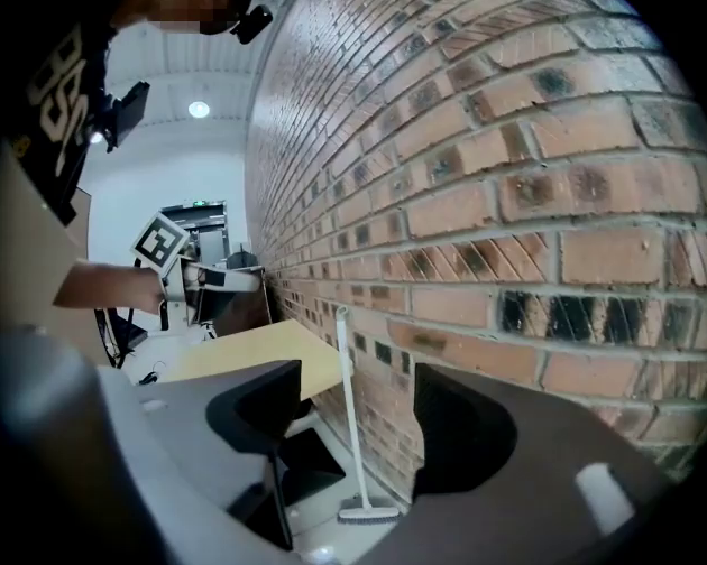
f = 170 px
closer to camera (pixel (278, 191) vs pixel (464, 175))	Pixel (464, 175).
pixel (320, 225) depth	463 mm.
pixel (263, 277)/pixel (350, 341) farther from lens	Pixel (263, 277).
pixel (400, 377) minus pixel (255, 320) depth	-732 mm.
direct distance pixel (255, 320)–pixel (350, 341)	888 mm.
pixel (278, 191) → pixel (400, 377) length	961 mm.
